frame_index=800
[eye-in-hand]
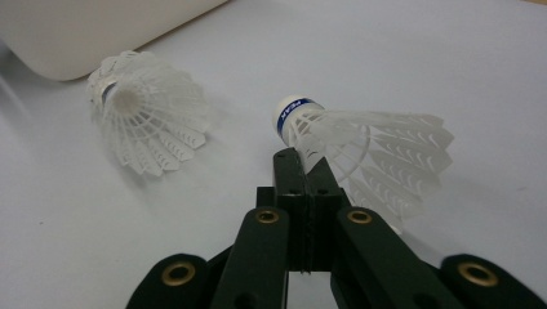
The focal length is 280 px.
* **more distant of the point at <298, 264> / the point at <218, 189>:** point at <218, 189>
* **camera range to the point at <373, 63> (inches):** 8.9
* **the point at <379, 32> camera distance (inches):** 10.0
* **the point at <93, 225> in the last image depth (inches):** 6.2
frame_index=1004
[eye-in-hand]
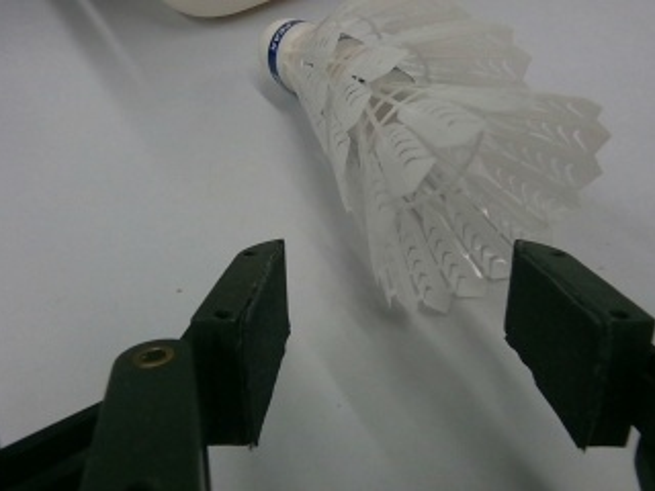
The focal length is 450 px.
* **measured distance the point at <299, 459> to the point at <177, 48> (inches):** 7.3
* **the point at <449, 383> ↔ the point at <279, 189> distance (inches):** 3.3
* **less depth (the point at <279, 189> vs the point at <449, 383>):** point at <449, 383>
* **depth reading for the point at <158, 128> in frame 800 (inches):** 7.7
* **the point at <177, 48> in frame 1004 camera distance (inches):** 8.2
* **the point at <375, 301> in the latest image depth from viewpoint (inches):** 5.0
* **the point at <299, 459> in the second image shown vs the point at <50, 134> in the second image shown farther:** point at <50, 134> in the second image shown
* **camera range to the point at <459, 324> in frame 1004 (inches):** 4.8
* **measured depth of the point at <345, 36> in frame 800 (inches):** 10.1
